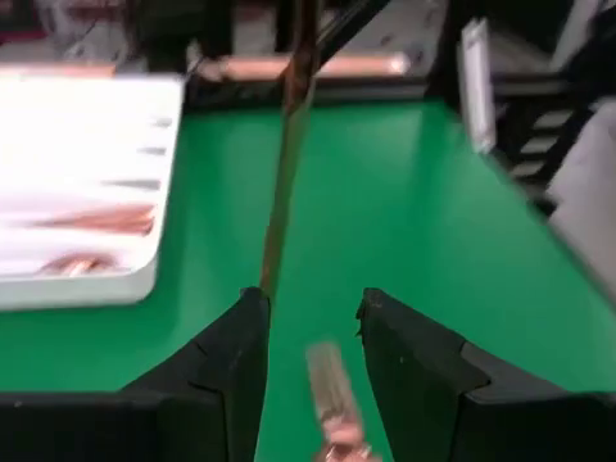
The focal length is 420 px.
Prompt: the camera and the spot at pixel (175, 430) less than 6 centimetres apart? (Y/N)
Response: Y

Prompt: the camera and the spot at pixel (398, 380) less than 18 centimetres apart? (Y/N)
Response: Y

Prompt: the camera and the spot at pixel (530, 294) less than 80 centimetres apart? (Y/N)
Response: Y

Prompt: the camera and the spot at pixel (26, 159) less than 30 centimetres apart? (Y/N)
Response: N

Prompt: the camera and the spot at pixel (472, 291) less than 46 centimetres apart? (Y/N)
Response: Y

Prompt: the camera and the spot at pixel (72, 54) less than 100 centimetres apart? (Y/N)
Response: N

